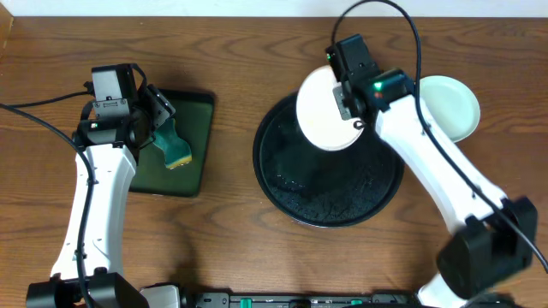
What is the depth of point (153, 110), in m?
0.703
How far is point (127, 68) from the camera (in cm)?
59.3
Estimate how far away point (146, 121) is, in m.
0.654
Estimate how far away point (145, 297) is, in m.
0.559
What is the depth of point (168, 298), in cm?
64.5
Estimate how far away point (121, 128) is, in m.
0.527
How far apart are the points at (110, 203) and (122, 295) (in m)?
0.111
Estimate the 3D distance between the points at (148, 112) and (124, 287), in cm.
34.3
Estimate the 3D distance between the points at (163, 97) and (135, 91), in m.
0.107
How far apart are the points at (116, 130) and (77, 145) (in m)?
0.052
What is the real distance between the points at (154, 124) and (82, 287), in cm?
34.7
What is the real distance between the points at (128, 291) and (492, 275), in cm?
41.7
